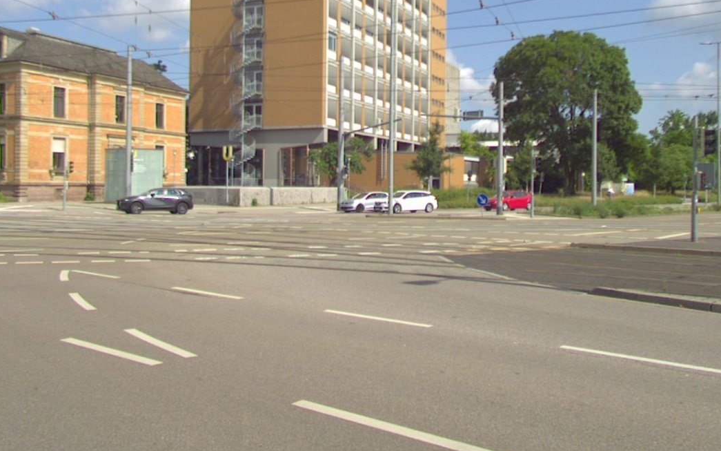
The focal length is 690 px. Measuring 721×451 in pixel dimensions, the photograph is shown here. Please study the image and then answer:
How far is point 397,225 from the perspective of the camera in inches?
1161

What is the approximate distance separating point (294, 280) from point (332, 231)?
42.7 ft

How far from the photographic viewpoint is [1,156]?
53.9m

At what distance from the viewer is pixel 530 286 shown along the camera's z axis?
36.6 ft

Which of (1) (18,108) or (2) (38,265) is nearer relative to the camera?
(2) (38,265)

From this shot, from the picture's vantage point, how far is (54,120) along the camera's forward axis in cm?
5519

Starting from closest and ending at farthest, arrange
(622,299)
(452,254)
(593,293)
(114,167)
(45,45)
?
(622,299) < (593,293) < (452,254) < (114,167) < (45,45)

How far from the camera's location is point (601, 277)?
41.9 ft

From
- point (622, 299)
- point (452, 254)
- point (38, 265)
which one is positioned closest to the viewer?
point (622, 299)

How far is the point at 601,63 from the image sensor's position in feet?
250

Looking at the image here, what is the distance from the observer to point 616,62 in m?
75.9

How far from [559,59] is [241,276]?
7461cm

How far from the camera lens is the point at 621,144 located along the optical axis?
261ft

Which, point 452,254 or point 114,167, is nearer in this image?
point 452,254

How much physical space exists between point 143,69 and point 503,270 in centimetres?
6166

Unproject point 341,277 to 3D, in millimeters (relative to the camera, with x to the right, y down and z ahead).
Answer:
(-341, 874, 12039)

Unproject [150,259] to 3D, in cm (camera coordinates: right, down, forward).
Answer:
(-451, 70, 1467)

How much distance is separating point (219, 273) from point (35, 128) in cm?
4827

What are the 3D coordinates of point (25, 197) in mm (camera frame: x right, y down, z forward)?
(-26341, -2074, 53016)

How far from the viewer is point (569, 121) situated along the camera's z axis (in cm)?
7919

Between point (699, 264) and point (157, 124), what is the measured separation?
5909 cm

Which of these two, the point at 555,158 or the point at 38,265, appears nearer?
the point at 38,265

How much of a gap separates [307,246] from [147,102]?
52.0 meters
